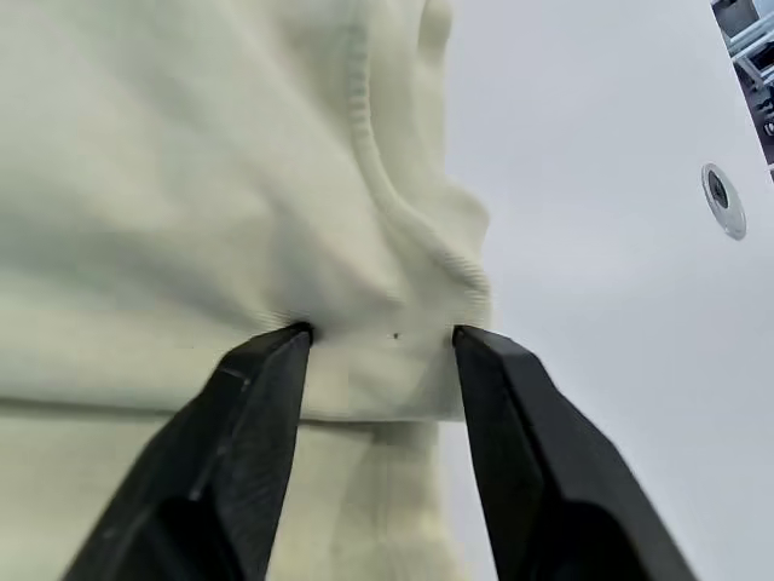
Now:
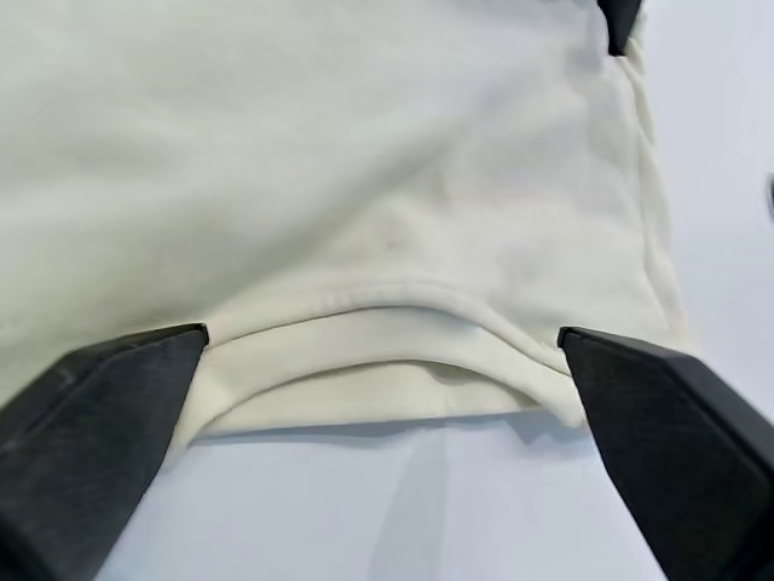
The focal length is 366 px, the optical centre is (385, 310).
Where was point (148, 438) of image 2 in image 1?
on the gripper
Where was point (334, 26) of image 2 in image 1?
out of view
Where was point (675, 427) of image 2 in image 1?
on the gripper
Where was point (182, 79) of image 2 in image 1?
out of view
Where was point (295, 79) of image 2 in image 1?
out of view
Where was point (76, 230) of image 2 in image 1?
out of view
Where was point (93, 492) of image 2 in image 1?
on the gripper
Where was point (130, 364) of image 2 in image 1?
on the gripper
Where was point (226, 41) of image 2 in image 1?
out of view
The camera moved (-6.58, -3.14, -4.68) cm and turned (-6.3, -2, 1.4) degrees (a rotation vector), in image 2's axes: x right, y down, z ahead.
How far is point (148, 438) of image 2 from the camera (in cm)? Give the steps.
Match in image 1: it moves with the camera, so can't triangulate
Depth by eye ≈ 7.7 cm
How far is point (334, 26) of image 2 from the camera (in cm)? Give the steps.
Match in image 1: out of view, so can't triangulate
Depth by eye ≈ 11.4 cm
